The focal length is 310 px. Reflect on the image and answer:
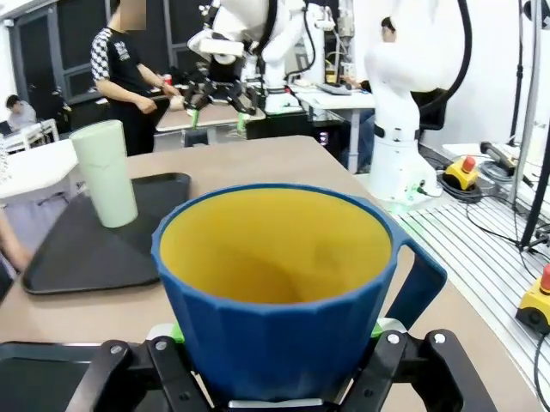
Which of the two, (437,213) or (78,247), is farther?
(437,213)

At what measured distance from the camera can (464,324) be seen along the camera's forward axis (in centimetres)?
26.0

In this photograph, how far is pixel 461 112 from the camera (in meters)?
2.52

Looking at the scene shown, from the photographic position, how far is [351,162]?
6.791 ft

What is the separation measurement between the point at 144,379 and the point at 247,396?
37 mm

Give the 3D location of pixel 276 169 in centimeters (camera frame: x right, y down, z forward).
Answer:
(0.4, -8.5, 63.9)

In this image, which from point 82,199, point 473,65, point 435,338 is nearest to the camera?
point 435,338

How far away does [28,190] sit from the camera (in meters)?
0.71

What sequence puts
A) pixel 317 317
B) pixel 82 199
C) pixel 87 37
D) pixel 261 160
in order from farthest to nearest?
pixel 87 37, pixel 261 160, pixel 82 199, pixel 317 317

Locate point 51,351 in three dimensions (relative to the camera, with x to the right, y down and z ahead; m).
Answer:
(-0.230, 0.145, 0.238)

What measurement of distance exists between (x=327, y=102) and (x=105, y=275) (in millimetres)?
1760

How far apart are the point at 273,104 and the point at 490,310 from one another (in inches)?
62.85

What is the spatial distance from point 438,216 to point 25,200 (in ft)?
3.85

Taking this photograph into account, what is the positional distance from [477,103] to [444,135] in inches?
23.26

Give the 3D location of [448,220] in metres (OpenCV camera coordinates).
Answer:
(0.426, 0.023, 0.681)

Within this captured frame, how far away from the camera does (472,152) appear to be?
96.0 centimetres

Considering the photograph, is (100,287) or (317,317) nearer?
(317,317)

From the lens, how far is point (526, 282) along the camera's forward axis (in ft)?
1.48

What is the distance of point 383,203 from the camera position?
73.9 cm

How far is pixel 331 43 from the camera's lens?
436.4 centimetres

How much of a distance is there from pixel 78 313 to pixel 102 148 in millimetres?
234

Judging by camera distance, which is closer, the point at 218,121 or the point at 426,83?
the point at 426,83

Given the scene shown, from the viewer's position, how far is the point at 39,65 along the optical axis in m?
3.52
